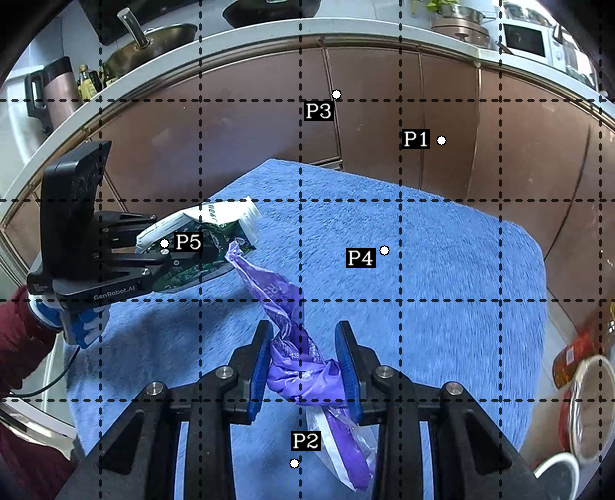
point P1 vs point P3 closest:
point P3
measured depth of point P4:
272 millimeters
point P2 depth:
140 millimeters
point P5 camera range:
178 millimeters
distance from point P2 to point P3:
646 millimeters
